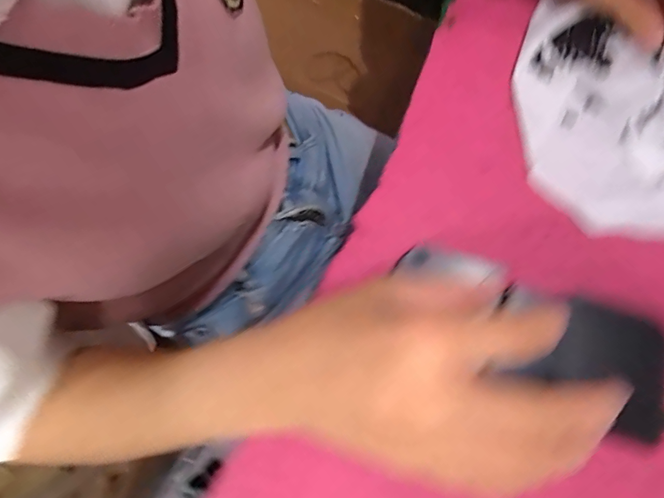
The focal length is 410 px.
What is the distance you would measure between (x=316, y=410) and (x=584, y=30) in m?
0.293

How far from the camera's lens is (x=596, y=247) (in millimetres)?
234

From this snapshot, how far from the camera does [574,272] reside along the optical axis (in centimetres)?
23.3

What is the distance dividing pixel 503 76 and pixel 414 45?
41.9 cm

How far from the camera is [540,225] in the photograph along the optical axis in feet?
0.796

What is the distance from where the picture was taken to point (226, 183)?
0.936 ft

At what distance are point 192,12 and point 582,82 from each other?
238 millimetres

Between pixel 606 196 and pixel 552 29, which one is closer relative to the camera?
pixel 606 196

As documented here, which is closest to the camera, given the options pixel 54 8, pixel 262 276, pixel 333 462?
pixel 54 8

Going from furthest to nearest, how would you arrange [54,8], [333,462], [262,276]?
[262,276] → [333,462] → [54,8]

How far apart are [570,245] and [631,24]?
161 mm

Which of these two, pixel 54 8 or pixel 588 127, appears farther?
pixel 588 127

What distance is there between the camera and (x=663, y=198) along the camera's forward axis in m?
0.227

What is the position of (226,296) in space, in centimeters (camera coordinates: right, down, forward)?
(-9.5, 4.7, 40.3)

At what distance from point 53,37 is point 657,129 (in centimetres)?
32.0

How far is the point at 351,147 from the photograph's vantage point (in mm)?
517

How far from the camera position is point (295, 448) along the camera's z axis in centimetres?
23.4

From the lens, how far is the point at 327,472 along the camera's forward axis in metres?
0.232

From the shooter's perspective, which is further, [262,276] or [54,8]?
[262,276]

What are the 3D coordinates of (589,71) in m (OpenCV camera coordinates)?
(0.172, -0.117, 0.260)

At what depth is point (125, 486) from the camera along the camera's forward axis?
841mm

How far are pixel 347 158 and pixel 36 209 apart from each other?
1.108 ft

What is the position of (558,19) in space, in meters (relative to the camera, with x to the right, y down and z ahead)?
(0.155, -0.155, 0.271)
